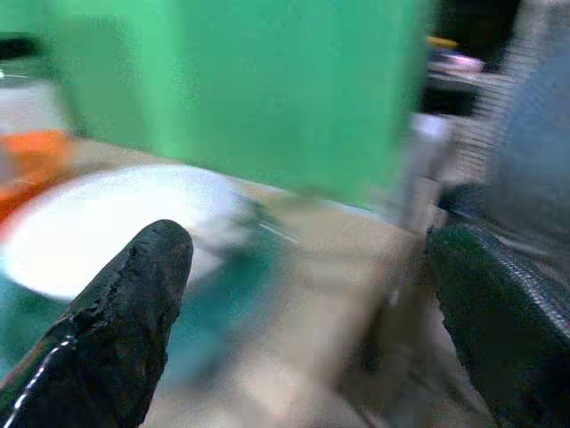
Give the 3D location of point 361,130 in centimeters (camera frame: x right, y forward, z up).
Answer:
(6.8, 32.4, 7.2)

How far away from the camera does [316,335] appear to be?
0.233 m

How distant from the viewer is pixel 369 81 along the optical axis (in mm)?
298

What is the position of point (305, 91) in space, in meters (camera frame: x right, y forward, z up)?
(0.018, 0.331, 0.110)

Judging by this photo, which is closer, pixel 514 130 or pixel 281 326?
pixel 281 326

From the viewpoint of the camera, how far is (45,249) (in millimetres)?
251

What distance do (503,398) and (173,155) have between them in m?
0.455

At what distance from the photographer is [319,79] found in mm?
319

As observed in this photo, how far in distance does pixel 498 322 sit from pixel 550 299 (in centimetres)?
1.1

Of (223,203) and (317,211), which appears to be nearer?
(223,203)

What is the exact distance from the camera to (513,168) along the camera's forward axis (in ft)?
1.729

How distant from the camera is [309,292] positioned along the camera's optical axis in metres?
0.266

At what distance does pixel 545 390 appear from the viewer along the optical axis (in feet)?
0.197

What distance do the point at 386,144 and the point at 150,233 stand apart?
0.272 m

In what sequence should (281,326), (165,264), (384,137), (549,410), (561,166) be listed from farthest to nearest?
(561,166) → (384,137) → (281,326) → (165,264) → (549,410)

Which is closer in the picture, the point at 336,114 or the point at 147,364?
the point at 147,364

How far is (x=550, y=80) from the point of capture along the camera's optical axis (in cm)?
46.7

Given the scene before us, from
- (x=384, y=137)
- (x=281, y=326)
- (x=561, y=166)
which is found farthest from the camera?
(x=561, y=166)

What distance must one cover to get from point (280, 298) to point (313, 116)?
0.175 m

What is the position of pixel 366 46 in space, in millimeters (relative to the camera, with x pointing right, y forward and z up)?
(64, 286, 131)

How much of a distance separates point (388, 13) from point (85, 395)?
295 millimetres

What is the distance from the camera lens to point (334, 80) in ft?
1.025

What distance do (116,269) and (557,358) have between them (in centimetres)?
7.9
